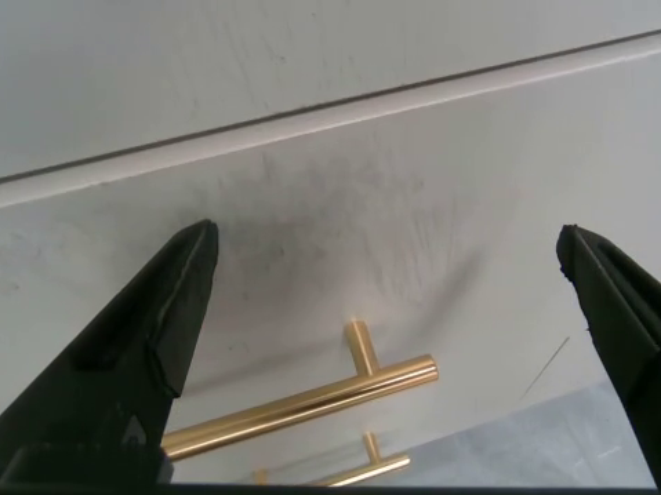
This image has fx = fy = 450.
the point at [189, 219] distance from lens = 12.7 cm
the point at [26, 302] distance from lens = 13.5 cm
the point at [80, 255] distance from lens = 12.7 cm
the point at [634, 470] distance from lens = 52.6 cm
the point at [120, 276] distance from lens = 13.6 cm
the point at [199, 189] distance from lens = 12.3 cm
